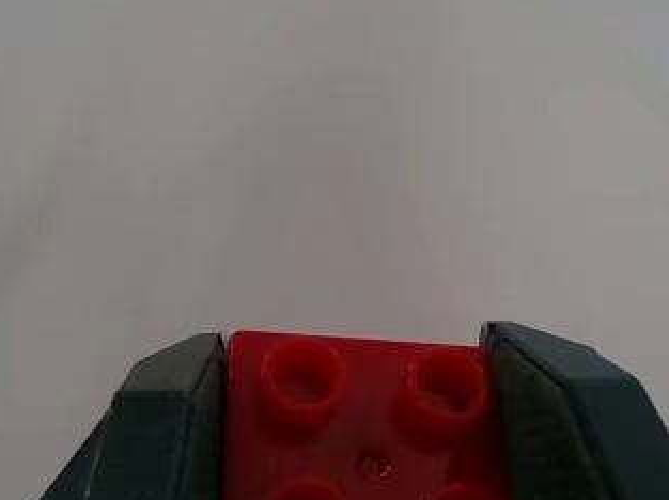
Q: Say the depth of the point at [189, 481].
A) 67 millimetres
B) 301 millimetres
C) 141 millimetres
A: A
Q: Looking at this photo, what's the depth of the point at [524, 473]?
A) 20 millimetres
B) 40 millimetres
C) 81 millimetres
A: C
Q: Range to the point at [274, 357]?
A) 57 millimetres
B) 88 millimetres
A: B
